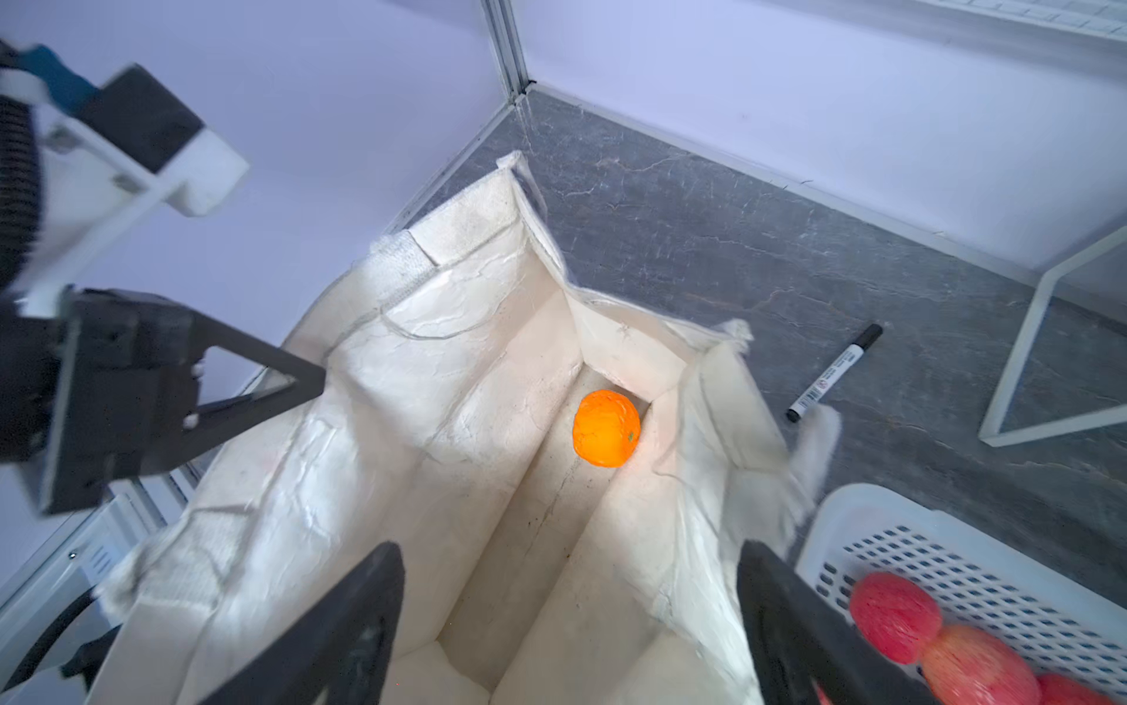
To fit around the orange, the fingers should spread 6.3 centimeters.
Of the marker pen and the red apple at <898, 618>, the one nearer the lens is the red apple.
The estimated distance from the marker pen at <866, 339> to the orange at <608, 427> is 28.8 centimeters.
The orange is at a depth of 37.2 centimeters.
